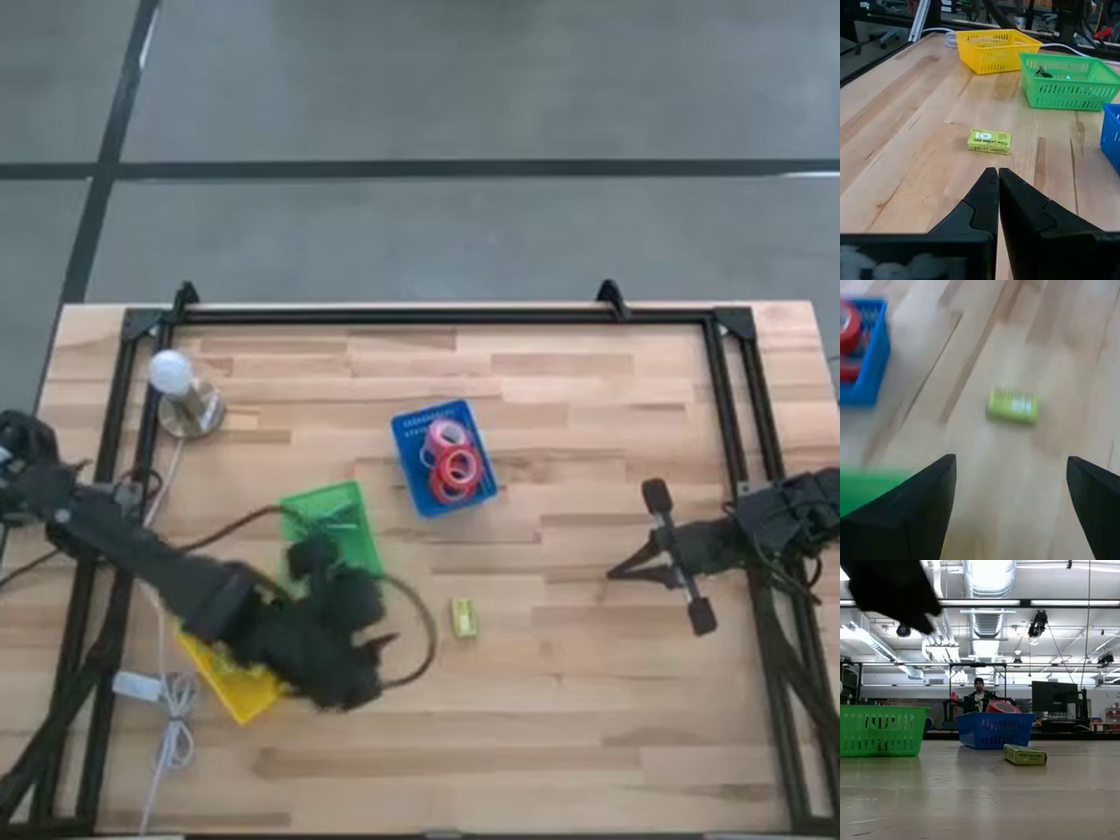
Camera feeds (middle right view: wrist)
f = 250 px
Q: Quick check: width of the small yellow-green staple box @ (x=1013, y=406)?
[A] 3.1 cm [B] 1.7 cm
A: [A]
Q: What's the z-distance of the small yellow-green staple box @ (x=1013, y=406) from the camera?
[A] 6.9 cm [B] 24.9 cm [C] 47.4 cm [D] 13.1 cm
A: [B]
